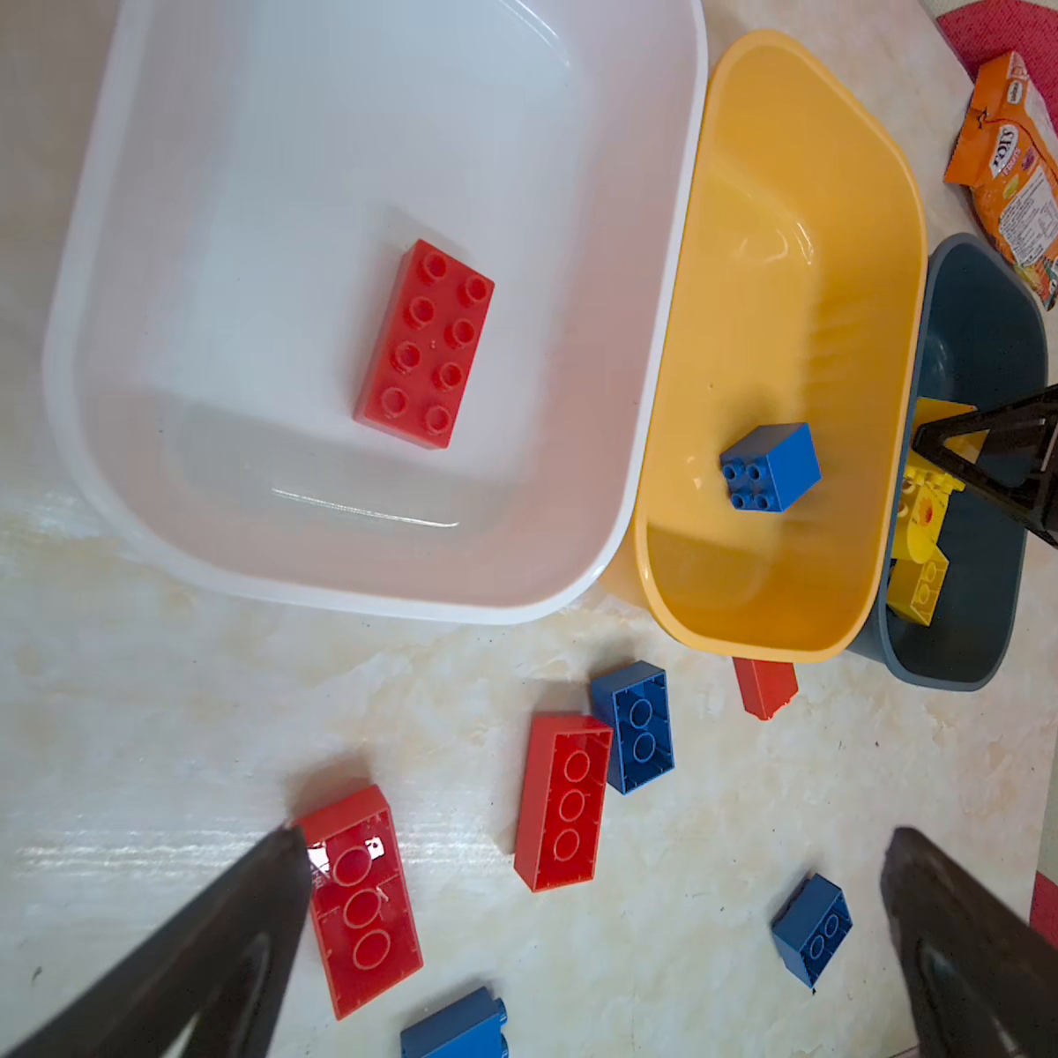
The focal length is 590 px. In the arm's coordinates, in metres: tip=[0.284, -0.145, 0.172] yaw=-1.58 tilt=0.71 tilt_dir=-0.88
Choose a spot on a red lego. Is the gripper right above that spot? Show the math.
Red lego: at (439, 306)
Going straight down, the gripper lands at: (357, 645)
Offset right in the picture ≈ 0.025 m
Offset up in the picture ≈ 0.119 m
Picture right, in the arm's axes = (cos(yaw), sin(yaw)) = (cos(-1.58), sin(-1.58)) = (-0.009, -1.000)
Picture up, in the arm's axes = (-sin(yaw), cos(yaw)) = (1.000, -0.009)
Move = offset right * picture right + offset up * picture up = 0.025 * (-0.009, -1.000) + 0.119 * (1.000, -0.009) = (0.119, -0.026) m
Goal = tip + move = (0.284, -0.145) + (0.119, -0.026) = (0.403, -0.171) m
Length of the move = sqrt(0.119^2 + (-0.026)^2) = 0.122 m
Lined up (within 0.02 m)? 0.122 >= 0.02, so no
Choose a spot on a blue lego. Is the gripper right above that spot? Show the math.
Blue lego: at (768, 465)
Going straight down, the gripper lands at: (357, 645)
Offset right in the picture ≈ 0.191 m
Offset up in the picture ≈ 0.069 m
Picture right, in the arm's axes = (cos(yaw), sin(yaw)) = (cos(-1.58), sin(-1.58)) = (-0.009, -1.000)
Picture up, in the arm's axes = (-sin(yaw), cos(yaw)) = (1.000, -0.009)
Move = offset right * picture right + offset up * picture up = 0.191 * (-0.009, -1.000) + 0.069 * (1.000, -0.009) = (0.067, -0.192) m
Goal = tip + move = (0.284, -0.145) + (0.067, -0.192) = (0.351, -0.337) m
Length of the move = sqrt(0.067^2 + (-0.192)^2) = 0.203 m
Lined up (within 0.02 m)? 0.203 >= 0.02, so no
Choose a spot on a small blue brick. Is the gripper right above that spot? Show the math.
Small blue brick: at (809, 931)
Going straight down, the gripper lands at: (357, 645)
Offset right in the picture ≈ 0.257 m
Offset up in the picture ≈ -0.195 m
Picture right, in the arm's axes = (cos(yaw), sin(yaw)) = (cos(-1.58), sin(-1.58)) = (-0.009, -1.000)
Picture up, in the arm's axes = (-sin(yaw), cos(yaw)) = (1.000, -0.009)
Move = offset right * picture right + offset up * picture up = 0.257 * (-0.009, -1.000) + (-0.195) * (1.000, -0.009) = (-0.197, -0.255) m
Goal = tip + move = (0.284, -0.145) + (-0.197, -0.255) = (0.087, -0.400) m
Length of the move = sqrt((-0.197)^2 + (-0.255)^2) = 0.322 m
Lined up (within 0.02 m)? 0.322 >= 0.02, so no
